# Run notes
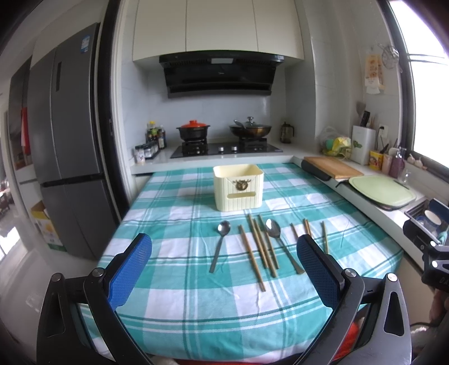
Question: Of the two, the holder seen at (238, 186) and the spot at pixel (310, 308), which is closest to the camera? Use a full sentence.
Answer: From the camera's viewpoint, the closer of the holder seen at (238, 186) and the spot at pixel (310, 308) is the spot at pixel (310, 308).

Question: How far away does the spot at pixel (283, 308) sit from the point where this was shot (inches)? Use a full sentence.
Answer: The spot at pixel (283, 308) lies at roughly 10.0 in from the camera.

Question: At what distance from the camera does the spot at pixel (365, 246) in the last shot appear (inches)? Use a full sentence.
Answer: The depth at the spot at pixel (365, 246) in the last shot is 13.9 in.

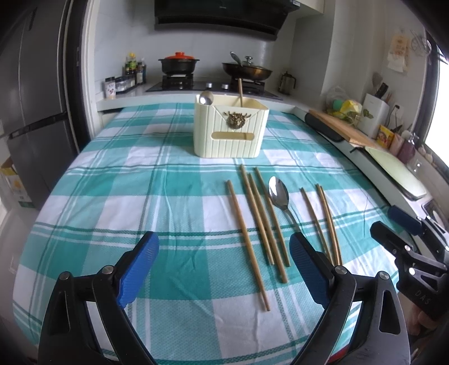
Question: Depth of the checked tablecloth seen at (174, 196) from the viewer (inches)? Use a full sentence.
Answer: The checked tablecloth seen at (174, 196) sits 11.5 in from the camera.

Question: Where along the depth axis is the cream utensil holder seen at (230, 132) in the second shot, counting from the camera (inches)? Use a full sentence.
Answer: The z-distance from the camera to the cream utensil holder seen at (230, 132) in the second shot is 14.4 in.

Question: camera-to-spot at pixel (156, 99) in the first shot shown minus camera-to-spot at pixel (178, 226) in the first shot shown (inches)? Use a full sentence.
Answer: Compared with the spot at pixel (178, 226) in the first shot shown, the spot at pixel (156, 99) in the first shot shown is farther from the lens by 31.8 in.

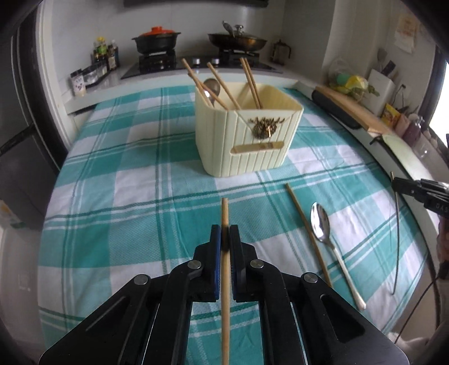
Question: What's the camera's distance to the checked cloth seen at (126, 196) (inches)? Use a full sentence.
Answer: The distance from the camera to the checked cloth seen at (126, 196) is 10.1 in.

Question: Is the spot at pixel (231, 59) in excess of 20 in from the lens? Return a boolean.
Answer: True

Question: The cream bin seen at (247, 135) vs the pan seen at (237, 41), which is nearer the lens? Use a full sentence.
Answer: For the cream bin seen at (247, 135) versus the pan seen at (237, 41), closer to the camera is the cream bin.

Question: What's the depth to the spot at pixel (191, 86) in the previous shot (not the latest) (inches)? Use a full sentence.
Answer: The spot at pixel (191, 86) in the previous shot (not the latest) appears at a camera distance of 33.8 in.

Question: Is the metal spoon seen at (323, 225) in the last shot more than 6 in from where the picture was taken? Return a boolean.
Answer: True

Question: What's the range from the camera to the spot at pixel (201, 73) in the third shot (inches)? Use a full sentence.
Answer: The spot at pixel (201, 73) in the third shot sits 22.1 in from the camera.

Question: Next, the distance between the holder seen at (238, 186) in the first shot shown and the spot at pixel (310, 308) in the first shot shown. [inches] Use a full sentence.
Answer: The segment joining the holder seen at (238, 186) in the first shot shown and the spot at pixel (310, 308) in the first shot shown has a length of 16.3 in.

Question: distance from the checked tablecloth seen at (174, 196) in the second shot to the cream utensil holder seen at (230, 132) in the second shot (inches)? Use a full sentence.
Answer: distance from the checked tablecloth seen at (174, 196) in the second shot to the cream utensil holder seen at (230, 132) in the second shot is roughly 7.3 in

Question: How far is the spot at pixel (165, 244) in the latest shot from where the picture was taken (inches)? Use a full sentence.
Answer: Measured from the camera, the spot at pixel (165, 244) in the latest shot is 8.5 in away.

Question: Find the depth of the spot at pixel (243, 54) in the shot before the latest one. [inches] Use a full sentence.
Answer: Looking through the camera, the spot at pixel (243, 54) in the shot before the latest one is about 41.4 in away.

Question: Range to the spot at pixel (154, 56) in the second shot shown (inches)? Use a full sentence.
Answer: The spot at pixel (154, 56) in the second shot shown lies at roughly 37.6 in from the camera.

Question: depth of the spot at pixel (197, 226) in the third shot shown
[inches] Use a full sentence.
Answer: The camera is separated from the spot at pixel (197, 226) in the third shot shown by 9.3 in.

